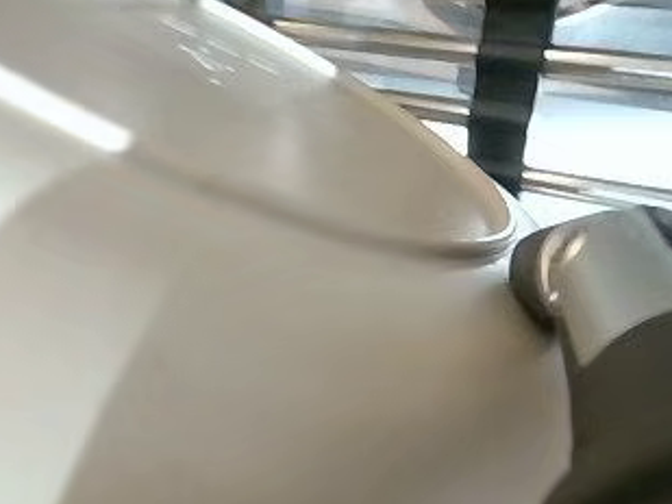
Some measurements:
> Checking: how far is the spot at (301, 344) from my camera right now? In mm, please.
Depth: 87 mm.
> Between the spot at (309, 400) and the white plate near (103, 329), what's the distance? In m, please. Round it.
About 0.03 m, straight-line.
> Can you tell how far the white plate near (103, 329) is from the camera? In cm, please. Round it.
8 cm or so.
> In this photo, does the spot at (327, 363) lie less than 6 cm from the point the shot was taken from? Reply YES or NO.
NO.
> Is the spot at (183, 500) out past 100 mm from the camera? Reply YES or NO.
NO.
